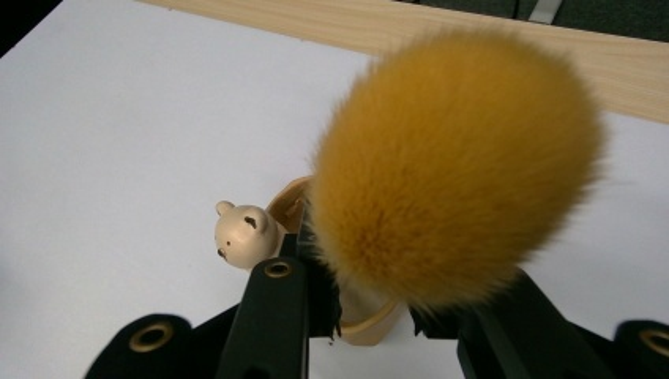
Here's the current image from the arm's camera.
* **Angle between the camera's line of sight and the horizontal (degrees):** 61
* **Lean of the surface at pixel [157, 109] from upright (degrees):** 90
